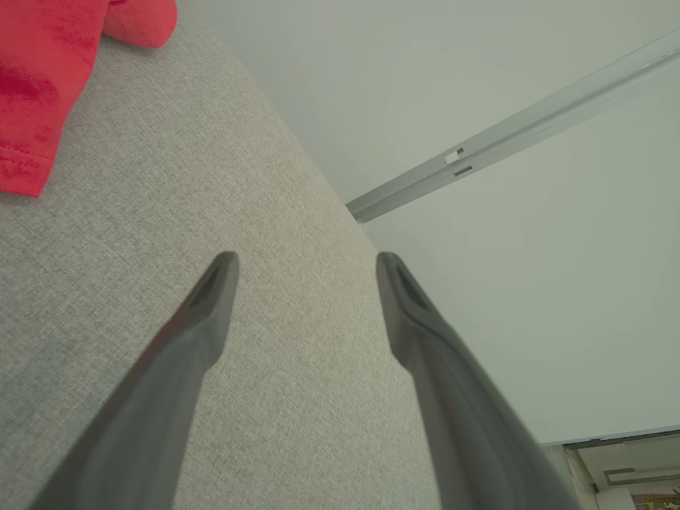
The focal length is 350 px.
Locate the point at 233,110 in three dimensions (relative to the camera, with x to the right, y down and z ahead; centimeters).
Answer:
(-9.0, -12.3, 28.1)

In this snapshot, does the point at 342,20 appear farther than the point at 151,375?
Yes

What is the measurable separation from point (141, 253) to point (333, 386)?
164 millimetres

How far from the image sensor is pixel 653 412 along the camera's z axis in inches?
37.36

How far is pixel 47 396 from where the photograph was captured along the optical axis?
0.11 m

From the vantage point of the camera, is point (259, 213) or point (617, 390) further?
point (617, 390)

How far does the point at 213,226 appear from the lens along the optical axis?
21.1 centimetres

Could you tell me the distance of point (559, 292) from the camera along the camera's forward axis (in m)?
0.79

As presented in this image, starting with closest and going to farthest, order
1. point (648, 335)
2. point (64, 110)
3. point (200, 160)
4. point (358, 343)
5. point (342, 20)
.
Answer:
1. point (64, 110)
2. point (200, 160)
3. point (358, 343)
4. point (342, 20)
5. point (648, 335)

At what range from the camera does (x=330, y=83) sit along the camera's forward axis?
0.59 meters

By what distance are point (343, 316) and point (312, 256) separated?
5.9cm

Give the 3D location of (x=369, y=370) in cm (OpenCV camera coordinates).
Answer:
(2.5, 9.9, 30.6)

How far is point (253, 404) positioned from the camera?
19.1 cm

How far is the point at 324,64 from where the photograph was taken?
572 millimetres

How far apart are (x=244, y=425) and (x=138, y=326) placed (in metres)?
0.08

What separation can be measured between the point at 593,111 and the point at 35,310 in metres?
0.75

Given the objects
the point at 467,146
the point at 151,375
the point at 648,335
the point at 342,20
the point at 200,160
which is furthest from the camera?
the point at 648,335

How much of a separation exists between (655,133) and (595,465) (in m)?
4.17

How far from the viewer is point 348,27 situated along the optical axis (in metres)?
0.54

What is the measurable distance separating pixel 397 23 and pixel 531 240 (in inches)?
19.00

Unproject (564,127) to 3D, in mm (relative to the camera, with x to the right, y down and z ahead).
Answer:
(375, -213, 611)

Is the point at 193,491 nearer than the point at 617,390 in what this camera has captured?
Yes

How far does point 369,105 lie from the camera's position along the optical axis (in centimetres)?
60.4
